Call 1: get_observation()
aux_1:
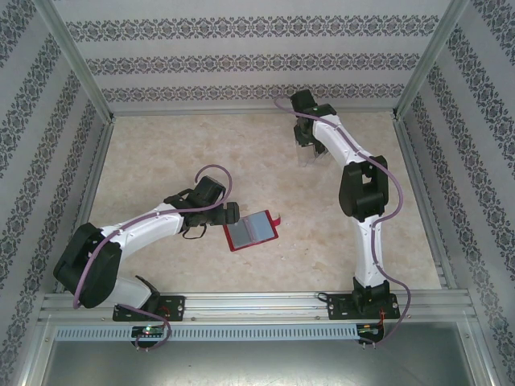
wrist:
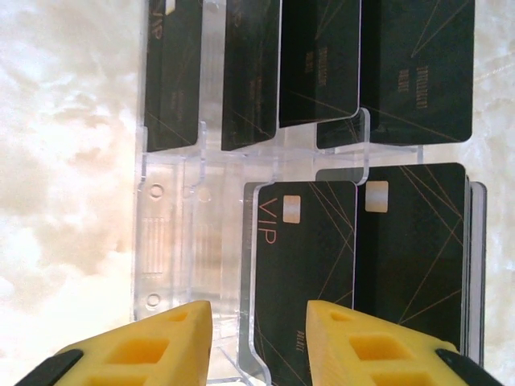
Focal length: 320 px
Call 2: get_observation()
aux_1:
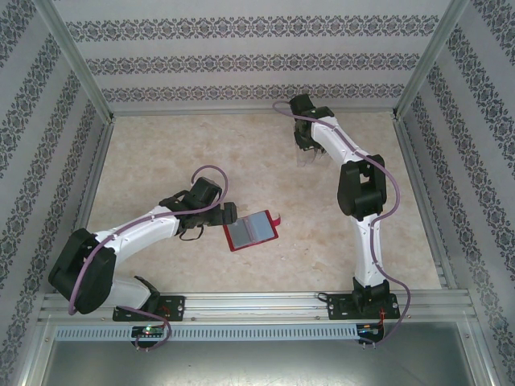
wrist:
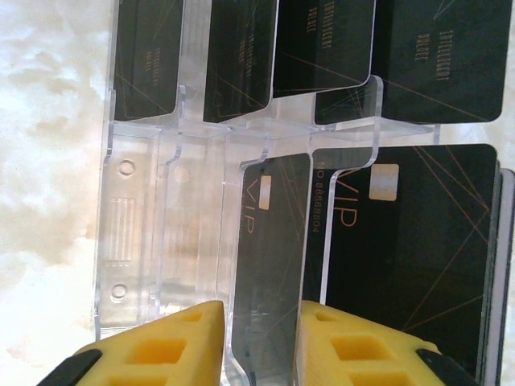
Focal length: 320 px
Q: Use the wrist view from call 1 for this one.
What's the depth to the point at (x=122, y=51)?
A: 17.1 cm
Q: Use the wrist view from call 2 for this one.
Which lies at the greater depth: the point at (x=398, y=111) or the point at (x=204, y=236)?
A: the point at (x=204, y=236)
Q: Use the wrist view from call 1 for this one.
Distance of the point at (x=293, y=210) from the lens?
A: 12.7 cm
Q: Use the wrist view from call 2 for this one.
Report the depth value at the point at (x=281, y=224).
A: 9.6 cm
